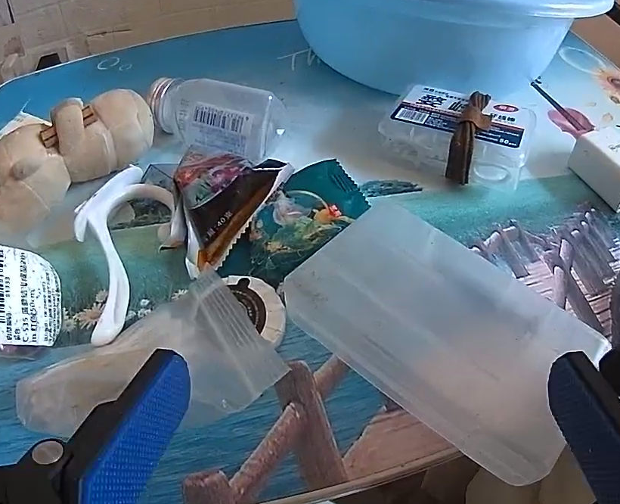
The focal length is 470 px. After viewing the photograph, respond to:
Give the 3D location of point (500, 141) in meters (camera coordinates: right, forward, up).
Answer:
(0.094, 0.213, 0.055)

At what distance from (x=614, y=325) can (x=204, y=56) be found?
0.332m

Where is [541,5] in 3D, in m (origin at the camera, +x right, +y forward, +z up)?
(0.113, 0.186, 0.123)

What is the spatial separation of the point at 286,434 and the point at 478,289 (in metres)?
0.089

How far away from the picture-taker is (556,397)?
0.101m

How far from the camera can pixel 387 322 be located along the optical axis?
0.155m

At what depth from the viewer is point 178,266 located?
0.685 ft

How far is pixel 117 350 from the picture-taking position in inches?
6.45

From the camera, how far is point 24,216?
20.4 cm

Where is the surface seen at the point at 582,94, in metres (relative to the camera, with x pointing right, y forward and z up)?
(0.214, 0.306, 0.124)

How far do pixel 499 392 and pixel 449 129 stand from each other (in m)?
0.140

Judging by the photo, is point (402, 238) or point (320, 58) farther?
point (320, 58)

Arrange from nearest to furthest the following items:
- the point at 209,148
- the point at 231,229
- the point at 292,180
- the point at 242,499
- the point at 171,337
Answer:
1. the point at 242,499
2. the point at 171,337
3. the point at 231,229
4. the point at 292,180
5. the point at 209,148

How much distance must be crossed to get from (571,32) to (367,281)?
0.405 meters

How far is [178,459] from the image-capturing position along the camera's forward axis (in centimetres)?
15.4

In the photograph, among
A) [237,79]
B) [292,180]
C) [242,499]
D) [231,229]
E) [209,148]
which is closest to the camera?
[242,499]

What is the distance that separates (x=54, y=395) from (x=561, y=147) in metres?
0.303

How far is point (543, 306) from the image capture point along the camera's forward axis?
0.510 ft

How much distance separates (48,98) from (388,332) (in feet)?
1.046

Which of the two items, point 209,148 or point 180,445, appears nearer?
point 180,445

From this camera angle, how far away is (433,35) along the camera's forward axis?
226mm

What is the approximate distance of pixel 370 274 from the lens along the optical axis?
0.551 feet

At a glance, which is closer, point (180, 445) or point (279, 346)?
point (180, 445)
